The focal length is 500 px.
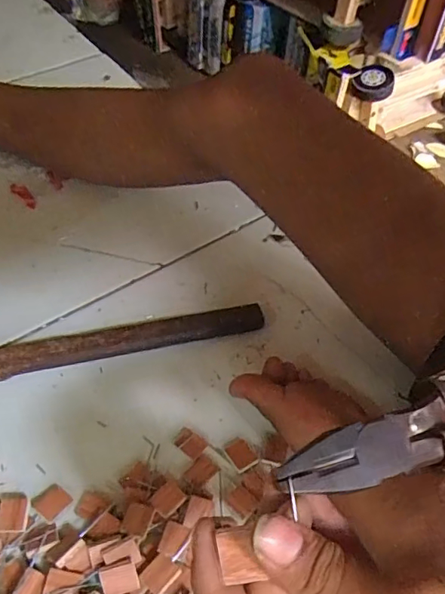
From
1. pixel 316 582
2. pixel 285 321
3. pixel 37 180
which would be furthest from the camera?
pixel 37 180

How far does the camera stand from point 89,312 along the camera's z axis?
49.1 centimetres

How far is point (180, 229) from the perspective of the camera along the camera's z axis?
1.857 ft

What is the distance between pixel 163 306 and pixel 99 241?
11.0cm

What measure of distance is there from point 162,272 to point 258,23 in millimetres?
605

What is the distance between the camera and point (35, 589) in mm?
319

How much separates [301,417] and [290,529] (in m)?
0.201

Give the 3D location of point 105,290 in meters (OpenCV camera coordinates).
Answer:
(-0.117, -0.003, 0.510)

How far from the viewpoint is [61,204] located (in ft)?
1.880

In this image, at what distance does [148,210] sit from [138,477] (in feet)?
0.988

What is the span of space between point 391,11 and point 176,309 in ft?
1.936

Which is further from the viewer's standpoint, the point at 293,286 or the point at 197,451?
the point at 293,286

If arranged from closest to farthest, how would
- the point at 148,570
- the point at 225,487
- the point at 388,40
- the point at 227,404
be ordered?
the point at 148,570
the point at 225,487
the point at 227,404
the point at 388,40

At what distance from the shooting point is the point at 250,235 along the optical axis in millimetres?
566

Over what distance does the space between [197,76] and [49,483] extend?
866mm

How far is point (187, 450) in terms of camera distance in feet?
1.304

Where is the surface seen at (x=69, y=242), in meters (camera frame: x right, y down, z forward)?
(-0.162, -0.054, 0.547)

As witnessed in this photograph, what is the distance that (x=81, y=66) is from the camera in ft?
2.542

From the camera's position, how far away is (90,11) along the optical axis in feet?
3.638

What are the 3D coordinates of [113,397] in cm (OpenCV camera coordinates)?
(-9.5, 8.9, 43.2)

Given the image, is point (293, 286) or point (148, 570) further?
point (293, 286)

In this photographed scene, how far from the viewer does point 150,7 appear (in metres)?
1.071

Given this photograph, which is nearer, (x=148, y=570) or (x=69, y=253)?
(x=148, y=570)
